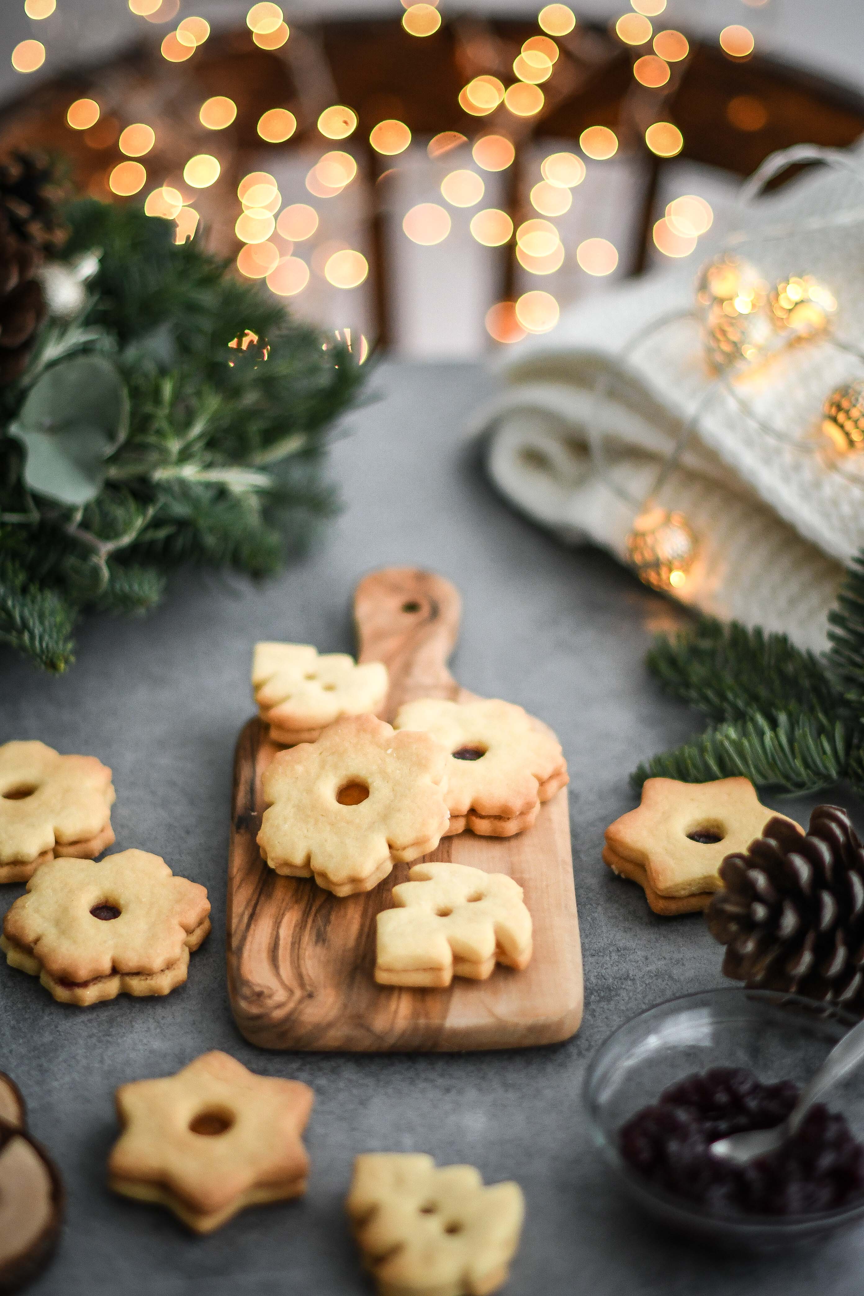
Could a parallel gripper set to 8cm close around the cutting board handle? yes
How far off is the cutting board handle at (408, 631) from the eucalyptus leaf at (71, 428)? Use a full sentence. Measured point to point, the eucalyptus leaf at (71, 428) and the cutting board handle at (408, 631) are 16.4cm apart.
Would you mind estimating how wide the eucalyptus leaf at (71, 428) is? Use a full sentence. The width across the eucalyptus leaf at (71, 428) works out to 4.2cm.
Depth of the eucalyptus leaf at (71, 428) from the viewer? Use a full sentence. Measured from the camera, the eucalyptus leaf at (71, 428) is 68.5cm away.
